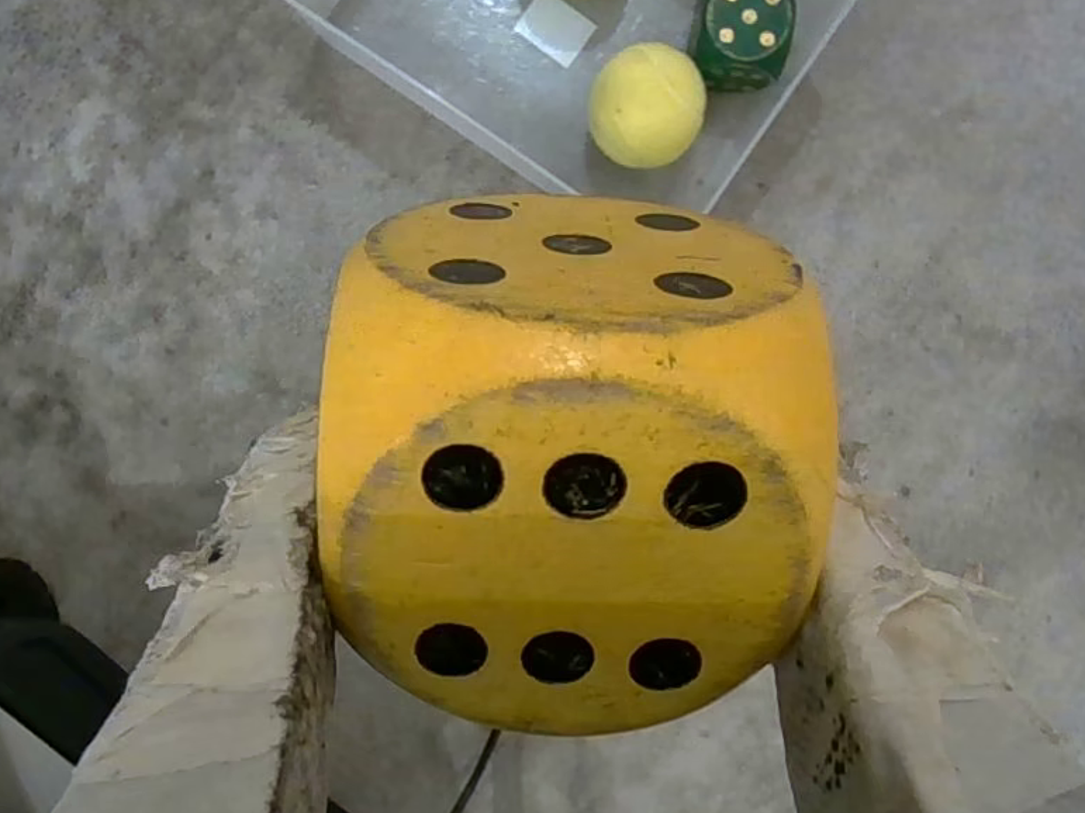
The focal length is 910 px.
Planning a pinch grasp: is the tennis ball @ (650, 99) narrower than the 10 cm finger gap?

Yep

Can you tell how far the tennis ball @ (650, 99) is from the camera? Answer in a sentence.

The depth of the tennis ball @ (650, 99) is 0.486 m.

